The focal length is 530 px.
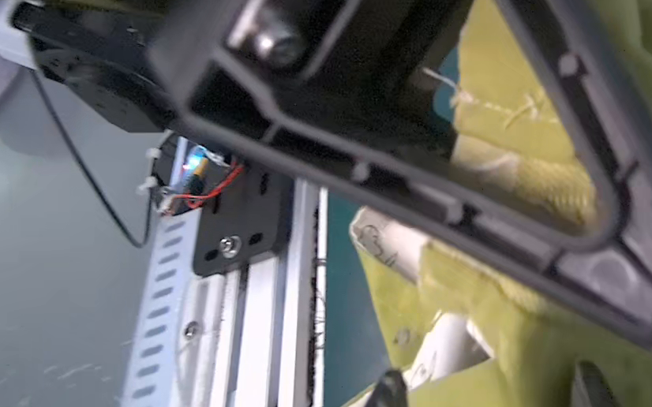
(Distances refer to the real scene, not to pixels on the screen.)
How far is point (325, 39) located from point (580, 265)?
49 mm

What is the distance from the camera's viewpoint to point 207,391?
14.09 inches

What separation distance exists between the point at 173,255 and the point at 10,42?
0.17 metres

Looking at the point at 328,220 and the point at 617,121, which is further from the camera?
the point at 328,220

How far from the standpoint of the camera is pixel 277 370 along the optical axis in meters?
0.33

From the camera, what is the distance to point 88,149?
55.3cm

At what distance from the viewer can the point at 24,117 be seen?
65.5cm

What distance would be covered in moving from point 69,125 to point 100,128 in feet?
0.19

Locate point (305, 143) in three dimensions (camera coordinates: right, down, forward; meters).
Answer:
(-0.003, -0.009, 0.088)

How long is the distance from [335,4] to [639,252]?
0.06m

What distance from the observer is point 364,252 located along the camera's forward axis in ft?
1.01

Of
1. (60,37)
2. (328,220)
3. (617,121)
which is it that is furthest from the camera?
(328,220)

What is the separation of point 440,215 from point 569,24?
0.03 metres

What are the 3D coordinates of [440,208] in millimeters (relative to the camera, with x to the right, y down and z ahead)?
(17, 1, 79)

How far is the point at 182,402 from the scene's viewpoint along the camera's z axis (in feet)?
1.20

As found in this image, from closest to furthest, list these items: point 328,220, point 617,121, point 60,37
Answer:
point 617,121 < point 60,37 < point 328,220

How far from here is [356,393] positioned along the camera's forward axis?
295 mm

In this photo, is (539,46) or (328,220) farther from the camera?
(328,220)

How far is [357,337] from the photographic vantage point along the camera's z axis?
305mm

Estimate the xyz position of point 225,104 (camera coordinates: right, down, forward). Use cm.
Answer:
(-1.5, -1.5, 8.9)

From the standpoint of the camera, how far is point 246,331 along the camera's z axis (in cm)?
35.7

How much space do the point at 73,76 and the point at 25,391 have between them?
0.781 ft
